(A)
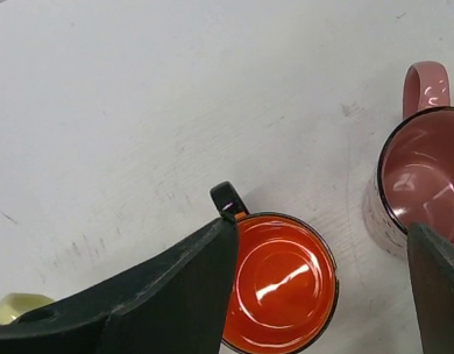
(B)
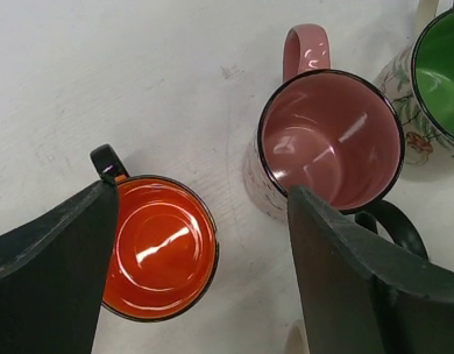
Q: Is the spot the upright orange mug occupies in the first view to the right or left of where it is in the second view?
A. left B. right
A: B
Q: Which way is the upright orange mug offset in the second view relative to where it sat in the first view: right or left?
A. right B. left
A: B
